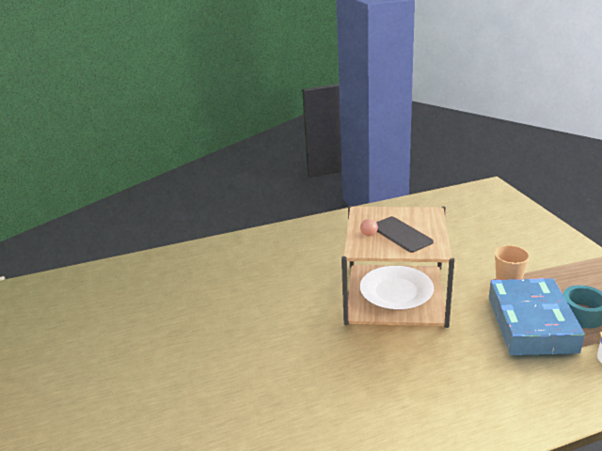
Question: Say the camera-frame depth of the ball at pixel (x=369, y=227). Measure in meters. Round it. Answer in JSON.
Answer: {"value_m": 1.3}

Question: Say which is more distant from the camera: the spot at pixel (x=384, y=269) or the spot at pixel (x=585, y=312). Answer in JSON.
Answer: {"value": "spot at pixel (x=384, y=269)"}

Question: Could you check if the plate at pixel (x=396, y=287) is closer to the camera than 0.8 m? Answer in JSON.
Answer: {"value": false}

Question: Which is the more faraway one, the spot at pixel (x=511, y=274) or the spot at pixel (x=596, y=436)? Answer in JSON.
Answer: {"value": "spot at pixel (x=511, y=274)"}

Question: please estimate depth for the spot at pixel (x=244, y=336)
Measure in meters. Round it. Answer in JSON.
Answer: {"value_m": 1.3}

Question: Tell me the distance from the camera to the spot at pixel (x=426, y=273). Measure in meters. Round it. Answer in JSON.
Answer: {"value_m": 1.5}

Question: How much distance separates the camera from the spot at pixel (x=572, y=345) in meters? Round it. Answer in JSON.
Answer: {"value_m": 1.2}

